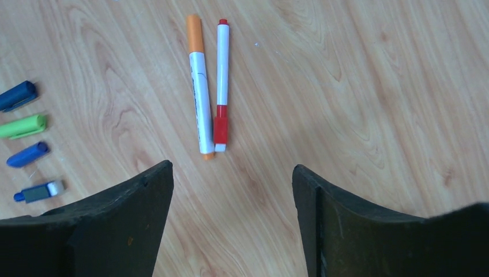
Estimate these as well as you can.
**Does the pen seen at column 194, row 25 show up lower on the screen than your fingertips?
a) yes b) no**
b)

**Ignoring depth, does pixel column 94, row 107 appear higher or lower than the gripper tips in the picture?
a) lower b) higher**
b)

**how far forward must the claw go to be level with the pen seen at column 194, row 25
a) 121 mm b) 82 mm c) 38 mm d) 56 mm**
a)

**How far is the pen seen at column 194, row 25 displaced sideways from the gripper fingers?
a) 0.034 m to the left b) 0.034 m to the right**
a)

